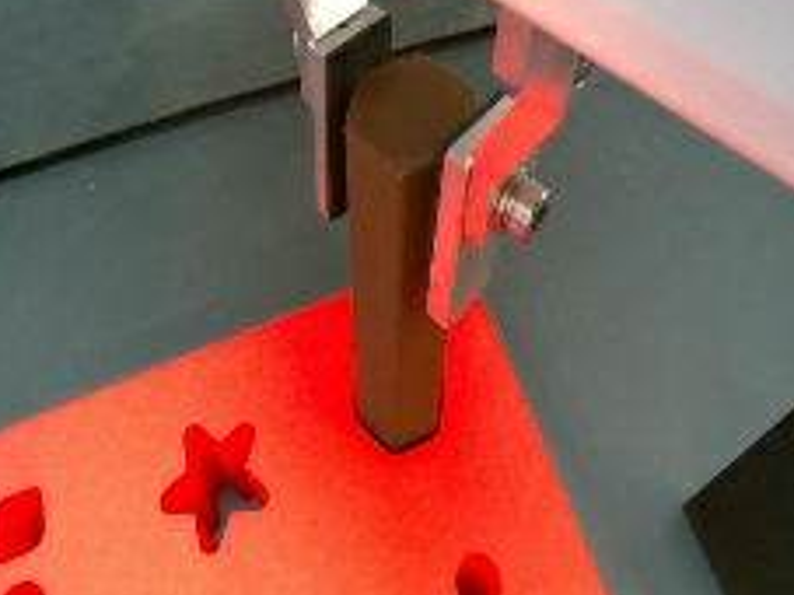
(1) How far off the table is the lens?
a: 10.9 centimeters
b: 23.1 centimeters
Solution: b
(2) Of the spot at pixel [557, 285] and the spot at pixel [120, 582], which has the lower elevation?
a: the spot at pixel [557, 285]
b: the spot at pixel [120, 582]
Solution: a
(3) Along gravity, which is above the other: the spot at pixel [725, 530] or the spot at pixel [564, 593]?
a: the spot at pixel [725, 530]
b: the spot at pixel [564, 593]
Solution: b
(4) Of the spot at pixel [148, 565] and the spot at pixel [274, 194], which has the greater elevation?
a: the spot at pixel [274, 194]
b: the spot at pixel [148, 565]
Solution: b
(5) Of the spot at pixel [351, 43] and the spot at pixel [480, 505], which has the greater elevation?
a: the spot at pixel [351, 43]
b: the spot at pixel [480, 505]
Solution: a
